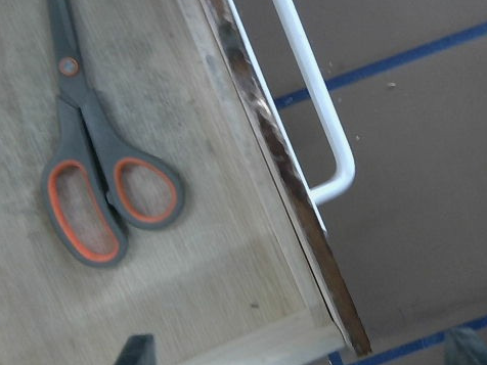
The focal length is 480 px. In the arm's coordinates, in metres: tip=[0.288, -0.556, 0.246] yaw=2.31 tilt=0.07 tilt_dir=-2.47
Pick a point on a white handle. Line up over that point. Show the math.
White handle: pixel (340, 181)
Where the gripper would land: (282, 259)
Offset right in the picture: about 0.032 m
Offset up in the picture: about 0.048 m
Picture right, in the arm's axes = (cos(yaw), sin(yaw)) = (cos(2.31), sin(2.31)) = (-0.674, 0.739)
Picture up, in the arm's axes = (-sin(yaw), cos(yaw)) = (-0.739, -0.674)
Move = offset right * picture right + offset up * picture up = 0.032 * (-0.674, 0.739) + 0.048 * (-0.739, -0.674) = (-0.057, -0.009) m
Target = tip + move = (0.288, -0.556) + (-0.057, -0.009) = (0.231, -0.565) m
Length of the move = sqrt((-0.057)^2 + (-0.009)^2) = 0.058 m
Already lined up (within 0.02 m)? 0.058 >= 0.02, so no
